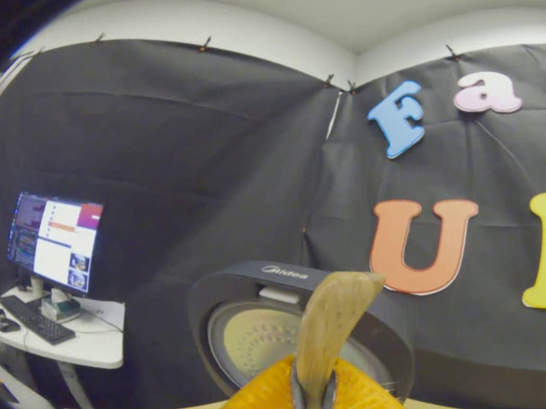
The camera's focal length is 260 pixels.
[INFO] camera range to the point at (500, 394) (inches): 9.4
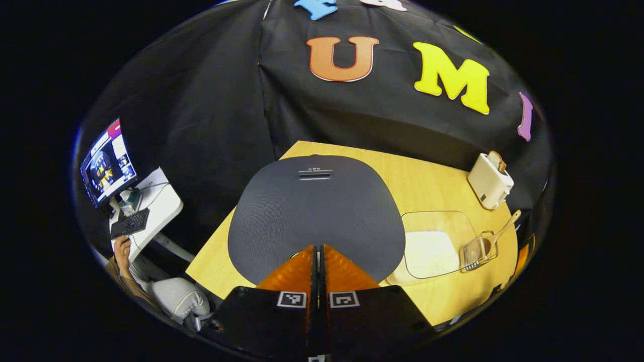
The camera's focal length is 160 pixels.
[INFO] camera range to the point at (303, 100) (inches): 24.3
